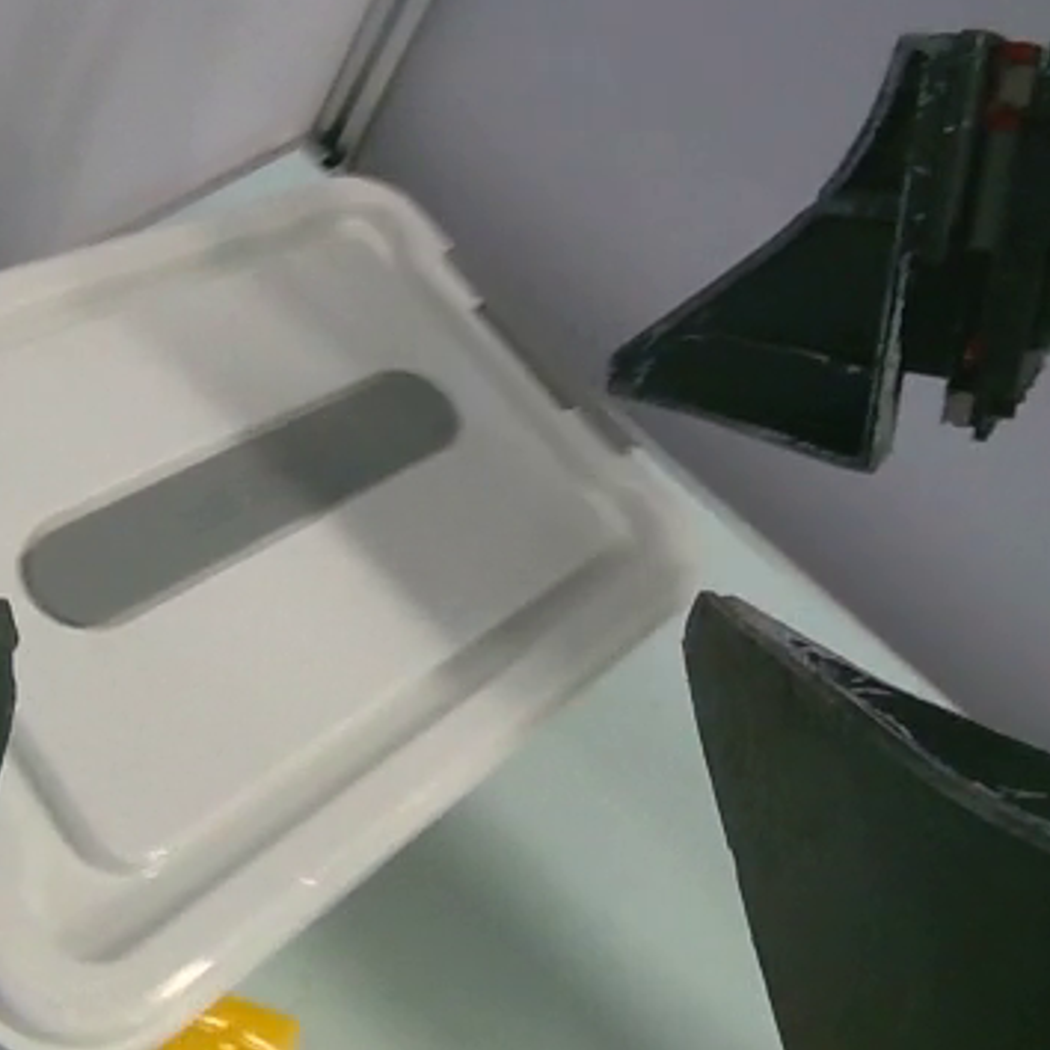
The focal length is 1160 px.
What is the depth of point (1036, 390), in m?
0.594
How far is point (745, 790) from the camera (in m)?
0.127
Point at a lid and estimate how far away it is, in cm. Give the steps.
Position in the image: (304, 541)
Opposite edges: (39, 265), (377, 864)
Span in pixels = √((377 - 39)² + (864 - 265)²) = 688 px
Actual span ≈ 21.2 cm
Distance from the camera = focal length · actual span / span in pixels = 1160 · 21.2 / 688 = 35.7 cm
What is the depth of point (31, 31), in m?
0.439
